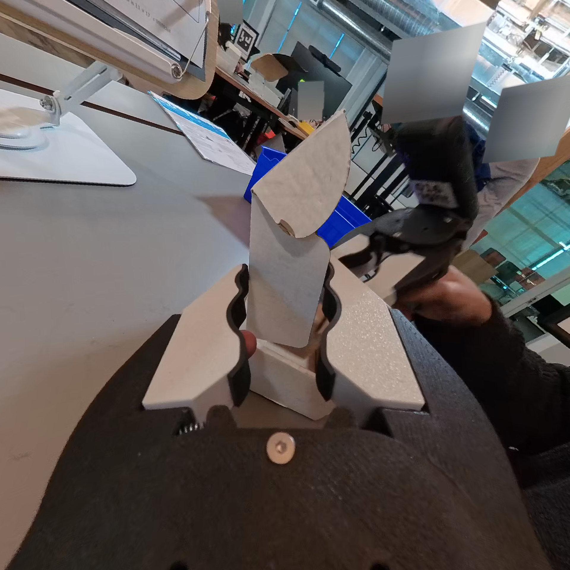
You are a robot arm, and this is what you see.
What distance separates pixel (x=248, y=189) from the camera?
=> Close to 47.7 centimeters.
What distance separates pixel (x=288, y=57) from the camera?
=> Close to 202.9 centimeters.
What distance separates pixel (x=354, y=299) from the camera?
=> Close to 10.0 centimeters.
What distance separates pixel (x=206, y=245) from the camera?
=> Close to 31.1 centimeters.
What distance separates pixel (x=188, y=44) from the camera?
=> Close to 24.3 centimeters.
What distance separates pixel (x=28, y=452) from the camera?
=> Close to 11.7 centimeters.
